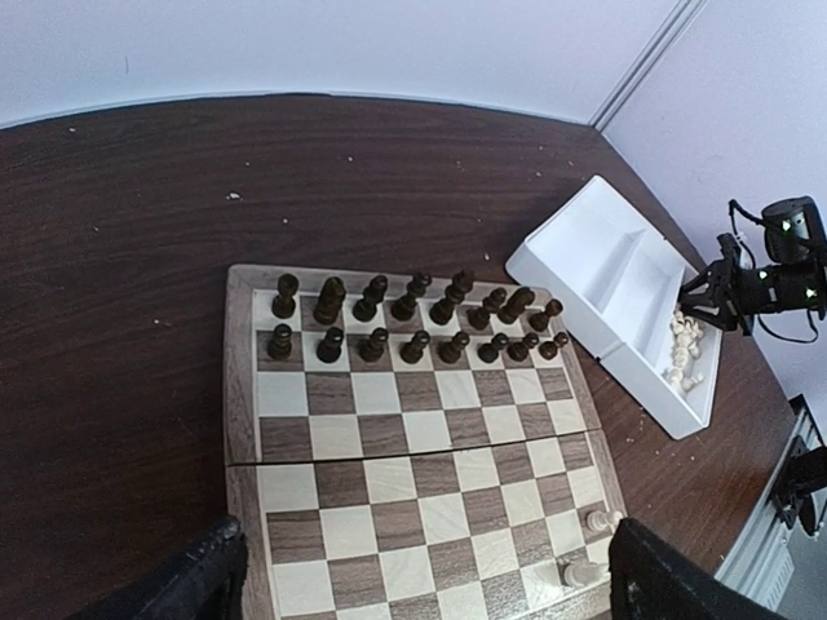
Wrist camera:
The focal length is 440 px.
What's the approach-axis offset to the board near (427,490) from the fingertips? Answer: Around 13 cm.
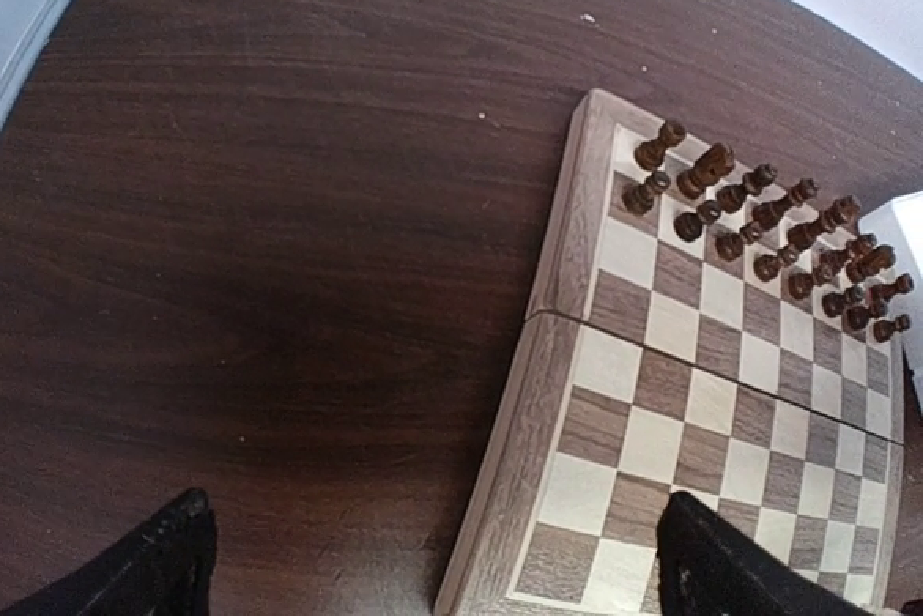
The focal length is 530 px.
What's the approach-axis offset to the board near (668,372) from the fingertips? Answer: Around 12 cm.
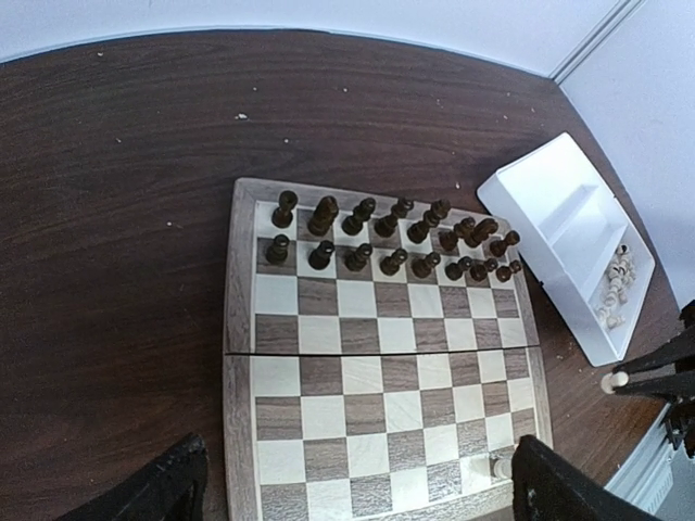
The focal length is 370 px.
What's the approach-axis offset to the board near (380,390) from the fingertips? Answer: Around 13 cm.
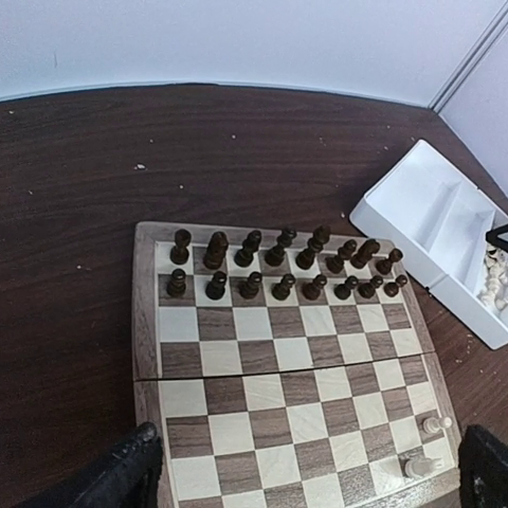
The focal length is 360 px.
What's the approach-axis offset to the board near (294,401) from the fingertips? Answer: Around 14 cm.
